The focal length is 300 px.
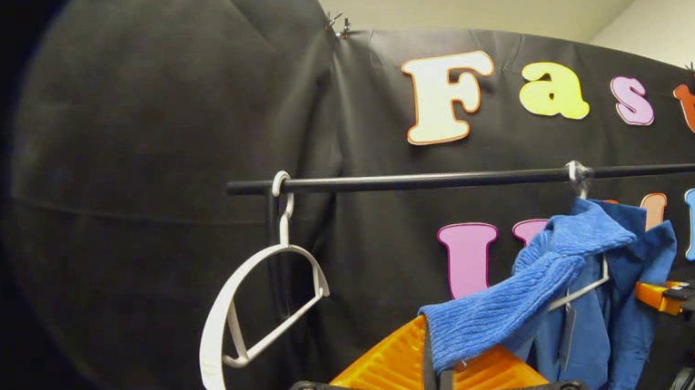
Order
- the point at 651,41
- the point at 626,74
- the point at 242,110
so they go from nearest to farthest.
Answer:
the point at 242,110 → the point at 626,74 → the point at 651,41

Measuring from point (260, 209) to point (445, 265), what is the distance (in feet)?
1.509

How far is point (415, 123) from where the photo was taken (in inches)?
29.64

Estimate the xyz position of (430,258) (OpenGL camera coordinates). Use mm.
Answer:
(196, -181, -677)

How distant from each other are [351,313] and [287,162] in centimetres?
43.8

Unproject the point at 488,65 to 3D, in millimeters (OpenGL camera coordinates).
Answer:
(392, 442, -706)

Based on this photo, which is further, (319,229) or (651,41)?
(651,41)

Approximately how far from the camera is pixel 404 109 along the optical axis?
77.4 cm

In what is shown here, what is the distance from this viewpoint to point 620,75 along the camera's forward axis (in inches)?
22.99

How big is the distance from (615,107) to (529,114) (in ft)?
1.102

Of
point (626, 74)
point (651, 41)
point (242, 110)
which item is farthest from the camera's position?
point (651, 41)

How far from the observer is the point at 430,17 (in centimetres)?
174.3

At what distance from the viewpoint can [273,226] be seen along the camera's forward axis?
31.1 cm

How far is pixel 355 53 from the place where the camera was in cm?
87.3

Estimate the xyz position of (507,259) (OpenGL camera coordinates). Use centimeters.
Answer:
(38.0, -19.0, -61.6)

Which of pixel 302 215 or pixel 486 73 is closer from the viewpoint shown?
pixel 302 215

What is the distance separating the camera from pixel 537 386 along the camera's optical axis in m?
0.054

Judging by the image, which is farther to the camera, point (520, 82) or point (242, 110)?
point (520, 82)

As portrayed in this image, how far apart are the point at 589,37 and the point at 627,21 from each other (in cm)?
45.3

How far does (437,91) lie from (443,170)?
26.7 centimetres

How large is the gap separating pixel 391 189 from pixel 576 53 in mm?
959

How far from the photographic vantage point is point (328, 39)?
32.88 inches

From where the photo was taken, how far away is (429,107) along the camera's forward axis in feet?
2.437
